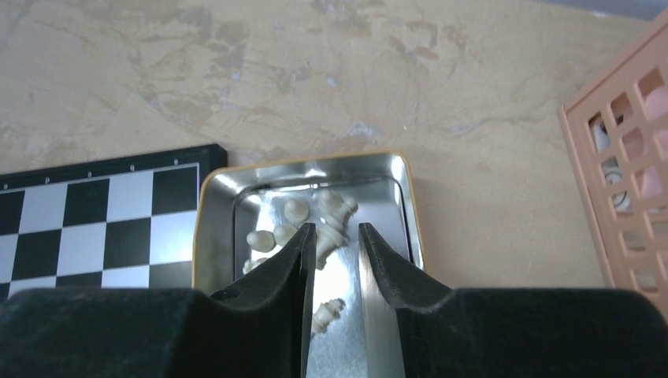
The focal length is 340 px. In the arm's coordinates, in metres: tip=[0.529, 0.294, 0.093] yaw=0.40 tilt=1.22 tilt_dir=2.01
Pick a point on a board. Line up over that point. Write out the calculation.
Board: pixel (98, 218)
Where the gripper would land: (351, 253)
Offset right in the image ~ -0.168 m
Offset up in the image ~ 0.024 m
Image right, in the arm's axes = (cos(yaw), sin(yaw)) = (cos(0.40), sin(0.40)) = (0.921, 0.389)
Image up, in the arm's axes = (-sin(yaw), cos(yaw)) = (-0.389, 0.921)
Move = offset right * image right + offset up * image up = -0.168 * (0.921, 0.389) + 0.024 * (-0.389, 0.921) = (-0.164, -0.043) m
Goal = tip + move = (0.529, 0.294) + (-0.164, -0.043) = (0.365, 0.251) m
Length of the move = sqrt((-0.164)**2 + (-0.043)**2) = 0.170 m
Lined up before the move (within 0.02 m)? 0.170 >= 0.02, so no
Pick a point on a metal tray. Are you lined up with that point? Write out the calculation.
Metal tray: pixel (246, 192)
Where the gripper would land: (351, 253)
Offset right in the image ~ -0.070 m
Offset up in the image ~ 0.043 m
Image right, in the arm's axes = (cos(yaw), sin(yaw)) = (cos(0.40), sin(0.40)) = (0.921, 0.389)
Image up, in the arm's axes = (-sin(yaw), cos(yaw)) = (-0.389, 0.921)
Move = offset right * image right + offset up * image up = -0.070 * (0.921, 0.389) + 0.043 * (-0.389, 0.921) = (-0.081, 0.012) m
Goal = tip + move = (0.529, 0.294) + (-0.081, 0.012) = (0.448, 0.306) m
Length of the move = sqrt((-0.081)**2 + 0.012**2) = 0.082 m
Lined up (within 0.02 m)? 0.082 >= 0.02, so no
